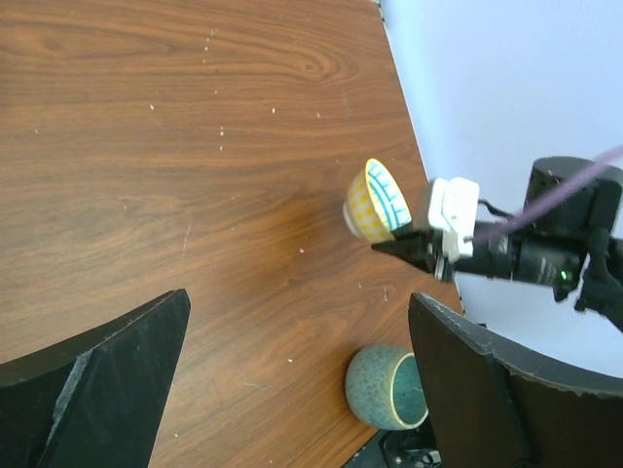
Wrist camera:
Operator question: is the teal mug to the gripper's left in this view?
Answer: No.
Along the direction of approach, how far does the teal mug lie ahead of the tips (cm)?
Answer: ~9.1 cm.
